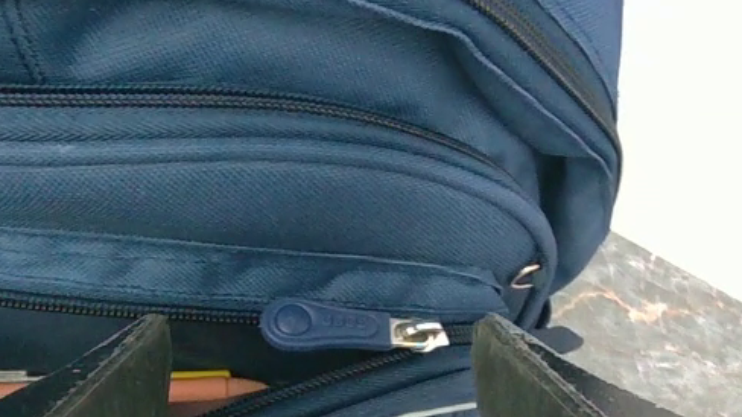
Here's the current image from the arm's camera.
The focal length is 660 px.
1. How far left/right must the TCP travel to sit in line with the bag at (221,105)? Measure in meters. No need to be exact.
Left 0.02 m
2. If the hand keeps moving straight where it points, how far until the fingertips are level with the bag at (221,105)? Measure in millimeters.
Approximately 25 mm
